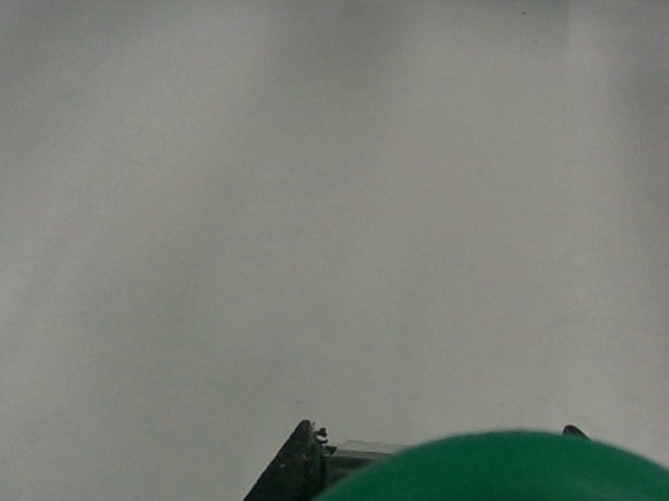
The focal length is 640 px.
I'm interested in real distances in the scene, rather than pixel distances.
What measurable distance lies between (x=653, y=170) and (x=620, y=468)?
345 mm

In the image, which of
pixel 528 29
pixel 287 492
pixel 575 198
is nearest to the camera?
pixel 287 492

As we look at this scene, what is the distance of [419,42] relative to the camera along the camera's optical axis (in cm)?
44.1

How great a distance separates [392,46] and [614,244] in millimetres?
203

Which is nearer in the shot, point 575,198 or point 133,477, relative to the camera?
point 133,477

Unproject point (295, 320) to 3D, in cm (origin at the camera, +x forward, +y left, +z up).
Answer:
(30.0, 1.8, -3.3)

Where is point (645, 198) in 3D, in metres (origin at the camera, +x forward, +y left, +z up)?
(0.351, -0.176, 0.030)

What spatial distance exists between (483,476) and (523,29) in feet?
1.446

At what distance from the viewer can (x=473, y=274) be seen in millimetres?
317

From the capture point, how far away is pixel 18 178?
1.186 ft

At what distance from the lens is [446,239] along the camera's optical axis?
1.090 ft

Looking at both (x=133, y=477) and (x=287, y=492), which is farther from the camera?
(x=133, y=477)

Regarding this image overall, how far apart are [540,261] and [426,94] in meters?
0.143

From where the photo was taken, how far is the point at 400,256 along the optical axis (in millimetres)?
324

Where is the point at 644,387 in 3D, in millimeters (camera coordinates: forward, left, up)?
(274, -139, -61)

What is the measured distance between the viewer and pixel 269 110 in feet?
1.302

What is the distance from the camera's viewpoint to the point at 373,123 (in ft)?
1.279

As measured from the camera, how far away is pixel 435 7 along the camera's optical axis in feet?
1.532

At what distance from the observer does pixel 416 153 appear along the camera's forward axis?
14.71 inches

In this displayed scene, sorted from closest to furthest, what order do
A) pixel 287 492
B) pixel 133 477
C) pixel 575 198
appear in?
pixel 287 492 < pixel 133 477 < pixel 575 198

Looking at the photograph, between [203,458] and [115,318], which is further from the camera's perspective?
[115,318]

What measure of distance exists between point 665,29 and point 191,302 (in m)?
0.387

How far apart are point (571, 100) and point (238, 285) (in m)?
0.244
